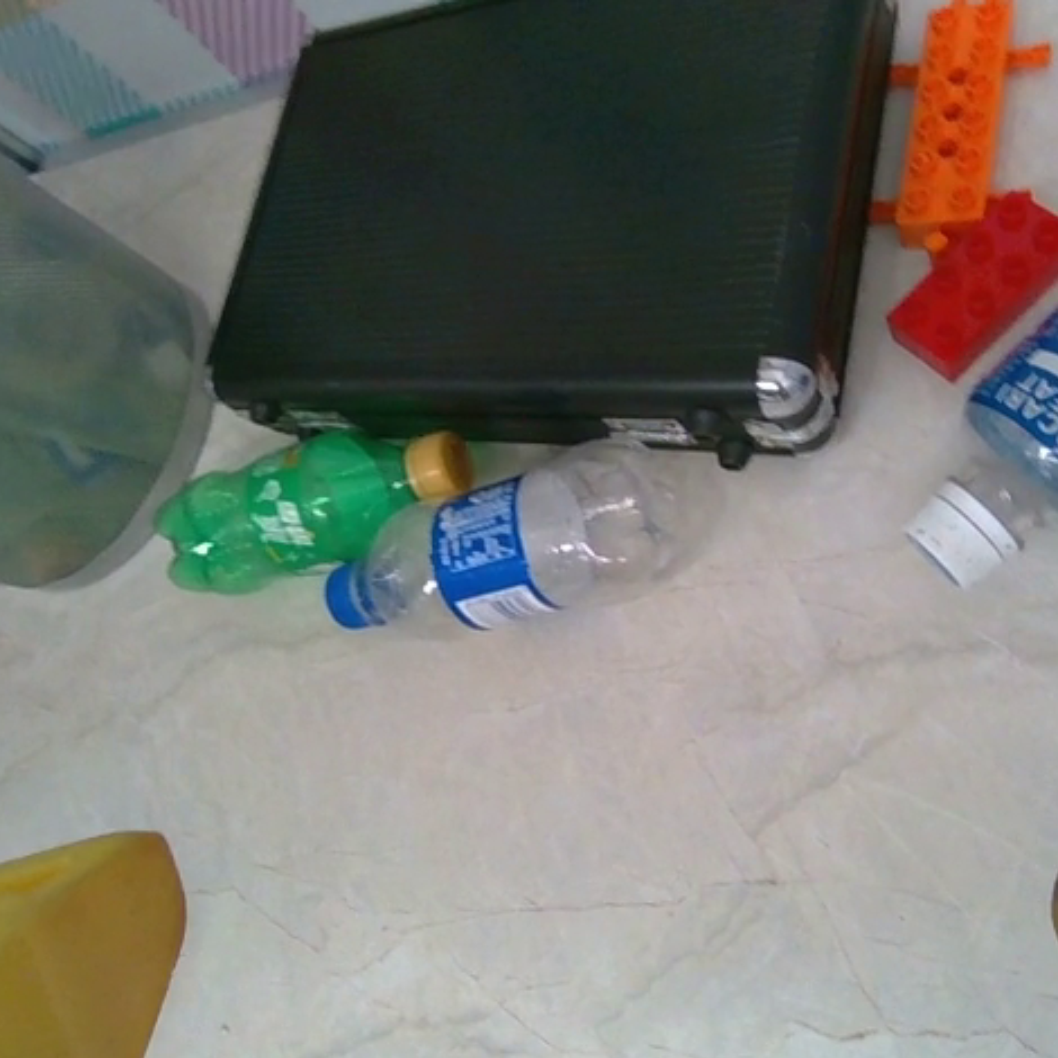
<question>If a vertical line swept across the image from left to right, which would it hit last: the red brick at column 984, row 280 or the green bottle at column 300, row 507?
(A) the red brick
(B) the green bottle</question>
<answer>A</answer>
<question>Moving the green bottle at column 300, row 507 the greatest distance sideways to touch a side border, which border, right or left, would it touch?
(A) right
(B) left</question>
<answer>A</answer>
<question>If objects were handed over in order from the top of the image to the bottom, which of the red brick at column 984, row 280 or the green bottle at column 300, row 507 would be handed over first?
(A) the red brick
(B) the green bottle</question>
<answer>A</answer>
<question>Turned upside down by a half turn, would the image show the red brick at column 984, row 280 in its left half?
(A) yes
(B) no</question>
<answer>A</answer>
